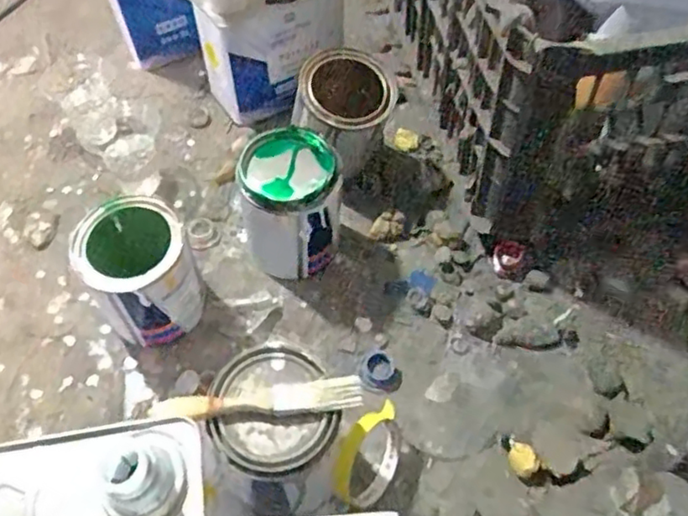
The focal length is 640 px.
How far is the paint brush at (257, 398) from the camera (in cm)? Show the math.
Edge pixels: (149, 416), (367, 389)
Actual size across the line of sight ≈ 17.2 cm
Size in the image = sqrt((367 - 149)^2 + (416 - 389)^2) = 220 px
Distance from the camera = focal length * actual size / size in the image = 640 * 17.2 / 220 = 50.0 cm
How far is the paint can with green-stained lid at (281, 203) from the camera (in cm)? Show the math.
Edge pixels: (290, 124), (290, 281)
Actual size across the line of sight ≈ 16.9 cm
Size in the image = 281 - 124 = 157 px
Distance from the camera = focal length * actual size / size in the image = 640 * 16.9 / 157 = 68.9 cm
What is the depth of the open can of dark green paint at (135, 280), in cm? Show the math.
Edge pixels: (98, 206), (186, 334)
Actual size across the line of sight ≈ 15.9 cm
Size in the image = sqrt((186 - 98)^2 + (334 - 206)^2) = 155 px
Distance from the camera = focal length * actual size / size in the image = 640 * 15.9 / 155 = 65.7 cm
